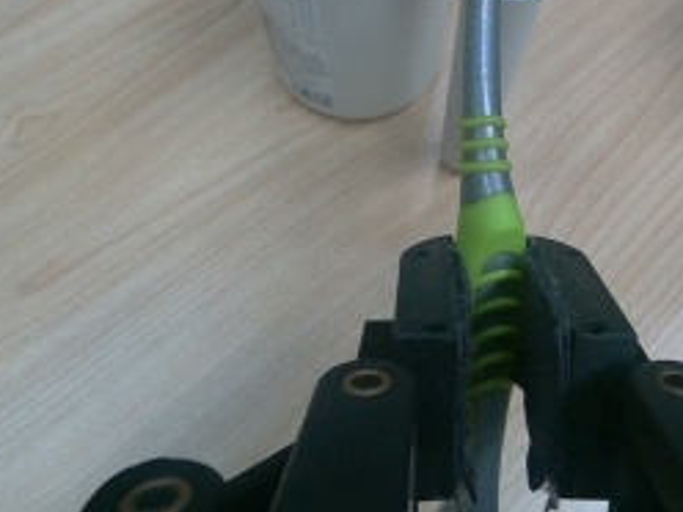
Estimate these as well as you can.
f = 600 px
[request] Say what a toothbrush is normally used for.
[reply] Cleaning teeth
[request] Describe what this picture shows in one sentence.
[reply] A black two-jawed gripper holds a green and grey toothbrush handle above a light wood-grain surface, with whitish containers at the top.
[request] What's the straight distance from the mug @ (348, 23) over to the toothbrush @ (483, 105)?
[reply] 11.6 centimeters
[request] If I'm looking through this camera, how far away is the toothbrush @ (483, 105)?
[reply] 9.6 centimeters
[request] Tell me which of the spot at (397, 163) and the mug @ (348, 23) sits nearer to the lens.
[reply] The mug @ (348, 23)
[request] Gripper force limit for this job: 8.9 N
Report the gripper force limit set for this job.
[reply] The gripper force limit is 8.9 N.
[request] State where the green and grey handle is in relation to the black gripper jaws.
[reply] The green and grey handle is between the black gripper jaws.
